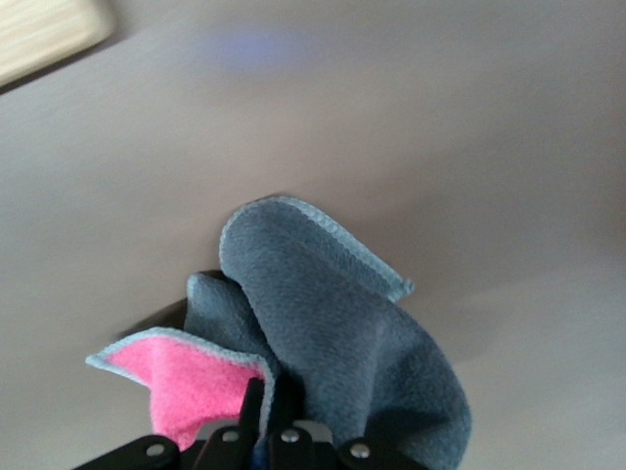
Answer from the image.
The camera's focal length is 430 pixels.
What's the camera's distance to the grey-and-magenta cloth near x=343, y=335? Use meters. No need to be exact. 0.15 m
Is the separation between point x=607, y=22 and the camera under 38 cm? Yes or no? yes
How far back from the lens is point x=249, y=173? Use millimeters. 176 mm
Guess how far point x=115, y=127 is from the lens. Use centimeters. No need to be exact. 16 cm
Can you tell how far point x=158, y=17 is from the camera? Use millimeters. 148 mm
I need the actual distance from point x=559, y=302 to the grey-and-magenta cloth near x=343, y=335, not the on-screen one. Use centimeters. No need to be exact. 14 cm
